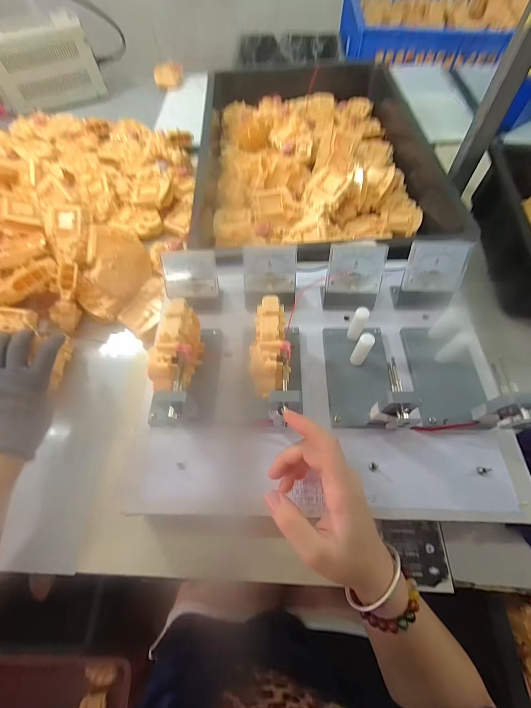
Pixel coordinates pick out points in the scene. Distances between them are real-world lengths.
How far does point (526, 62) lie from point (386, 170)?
19.9 cm

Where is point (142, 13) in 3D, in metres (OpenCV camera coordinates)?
(-0.702, -1.950, 1.590)

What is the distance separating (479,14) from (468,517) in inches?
66.01

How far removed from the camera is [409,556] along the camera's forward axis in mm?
323

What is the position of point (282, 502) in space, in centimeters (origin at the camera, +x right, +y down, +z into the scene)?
(1.4, 11.6, 23.4)

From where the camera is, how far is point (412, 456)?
303 millimetres

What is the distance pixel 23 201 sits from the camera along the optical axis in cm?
47.1

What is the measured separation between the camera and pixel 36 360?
13.33 inches

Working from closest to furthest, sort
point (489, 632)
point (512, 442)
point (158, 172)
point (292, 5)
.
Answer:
point (512, 442)
point (489, 632)
point (158, 172)
point (292, 5)

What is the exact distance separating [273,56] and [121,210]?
1171 mm

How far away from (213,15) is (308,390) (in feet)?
7.75

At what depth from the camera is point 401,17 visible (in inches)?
40.72

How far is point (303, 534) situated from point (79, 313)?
1.452ft

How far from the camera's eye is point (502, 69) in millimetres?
405

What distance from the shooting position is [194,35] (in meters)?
1.66

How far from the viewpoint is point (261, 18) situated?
157.2 centimetres

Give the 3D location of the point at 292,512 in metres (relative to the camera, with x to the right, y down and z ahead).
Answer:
(0.020, 0.121, 0.229)

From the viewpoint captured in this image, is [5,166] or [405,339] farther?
[5,166]

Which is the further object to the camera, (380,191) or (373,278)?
(380,191)

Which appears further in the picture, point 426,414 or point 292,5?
point 292,5

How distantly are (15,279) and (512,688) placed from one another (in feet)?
2.70

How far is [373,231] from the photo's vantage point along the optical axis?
0.50m

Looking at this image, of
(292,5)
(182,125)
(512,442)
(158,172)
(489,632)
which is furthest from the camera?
(292,5)
